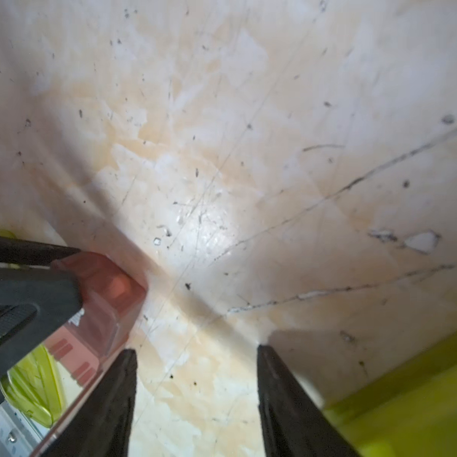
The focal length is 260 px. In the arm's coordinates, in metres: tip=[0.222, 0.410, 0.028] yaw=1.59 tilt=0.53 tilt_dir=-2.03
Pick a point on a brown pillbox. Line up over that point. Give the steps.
Brown pillbox: pixel (110, 300)
Going straight down, the gripper lands at: (213, 341)
Offset right in the image ≈ -0.040 m
Offset up in the image ≈ 0.018 m
Image right, in the arm's axes = (cos(yaw), sin(yaw)) = (cos(1.59), sin(1.59)) = (-0.019, 1.000)
Image up, in the arm's axes = (-sin(yaw), cos(yaw)) = (-1.000, -0.019)
Move = offset right · image right + offset up · image up = -0.040 · (-0.019, 1.000) + 0.018 · (-1.000, -0.019) = (-0.017, -0.040) m
Target = tip + move = (0.222, 0.410) + (-0.017, -0.040) = (0.205, 0.370) m
Length of the move = √((-0.017)² + (-0.040)²) = 0.043 m
Lined up before moving (within 0.02 m)? 0.043 ≥ 0.02, so no
